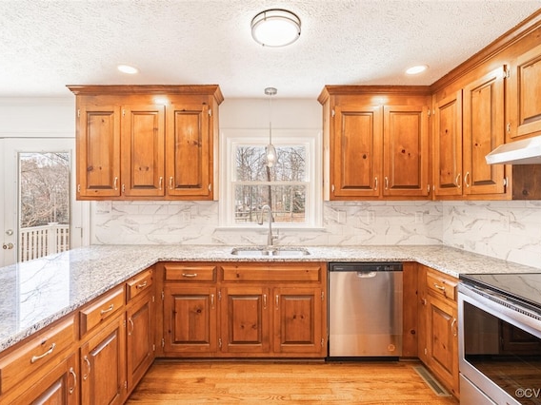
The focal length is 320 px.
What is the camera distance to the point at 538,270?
6.83ft

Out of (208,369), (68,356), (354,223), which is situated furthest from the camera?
(354,223)

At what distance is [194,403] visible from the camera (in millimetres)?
2125

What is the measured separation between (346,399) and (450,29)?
252cm

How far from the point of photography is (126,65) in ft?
8.09

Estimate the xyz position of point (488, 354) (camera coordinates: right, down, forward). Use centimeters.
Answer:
(119, 83, 172)

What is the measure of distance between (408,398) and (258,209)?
2.08 meters

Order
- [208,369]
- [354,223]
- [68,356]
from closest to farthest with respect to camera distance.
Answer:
[68,356] < [208,369] < [354,223]

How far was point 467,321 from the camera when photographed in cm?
190

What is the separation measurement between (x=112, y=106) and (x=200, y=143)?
88cm

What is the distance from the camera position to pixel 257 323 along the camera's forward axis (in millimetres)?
2605

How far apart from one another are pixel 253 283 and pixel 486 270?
1.67 meters

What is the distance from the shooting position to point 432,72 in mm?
2633

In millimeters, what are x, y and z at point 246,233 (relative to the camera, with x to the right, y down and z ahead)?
(-255, 325, 3309)

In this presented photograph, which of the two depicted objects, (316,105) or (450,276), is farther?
(316,105)

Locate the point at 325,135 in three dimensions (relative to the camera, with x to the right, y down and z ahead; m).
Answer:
(0.56, -0.68, 3.20)

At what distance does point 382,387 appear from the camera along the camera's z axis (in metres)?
2.31

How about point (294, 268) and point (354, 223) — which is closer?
point (294, 268)

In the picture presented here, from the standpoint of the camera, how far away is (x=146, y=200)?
296cm

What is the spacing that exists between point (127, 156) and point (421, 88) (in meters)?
2.80

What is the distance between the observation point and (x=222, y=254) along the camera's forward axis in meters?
2.74

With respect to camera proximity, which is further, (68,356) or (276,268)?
(276,268)

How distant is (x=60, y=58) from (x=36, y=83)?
2.42 feet
